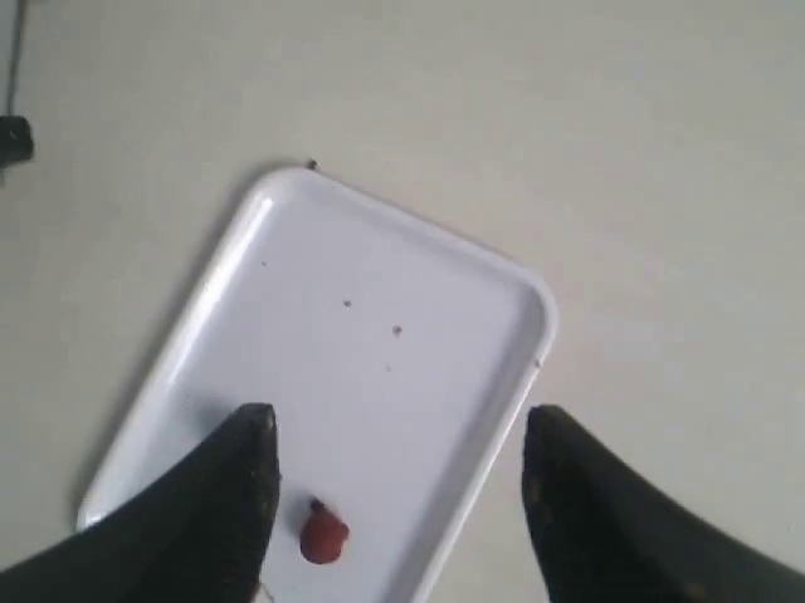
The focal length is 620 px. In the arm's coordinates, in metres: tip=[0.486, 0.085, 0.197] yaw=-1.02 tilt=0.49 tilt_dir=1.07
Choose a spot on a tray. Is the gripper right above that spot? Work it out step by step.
Tray: pixel (395, 339)
Where the gripper would land: (495, 364)
Gap right in the image ≈ -0.055 m
Gap up in the image ≈ 0.012 m
Image right, in the arm's axes = (cos(yaw), sin(yaw)) = (cos(-1.02), sin(-1.02)) = (0.523, -0.852)
Image up, in the arm's axes = (-sin(yaw), cos(yaw)) = (0.852, 0.523)
Move = gap right * image right + gap up * image up = -0.055 * (0.523, -0.852) + 0.012 * (0.852, 0.523) = (-0.019, 0.053) m
Goal = tip + move = (0.486, 0.085) + (-0.019, 0.053) = (0.467, 0.138) m
Length of the move = sqrt((-0.019)^2 + 0.053^2) = 0.056 m
Lined up (within 0.02 m)? 0.056 >= 0.02, so no
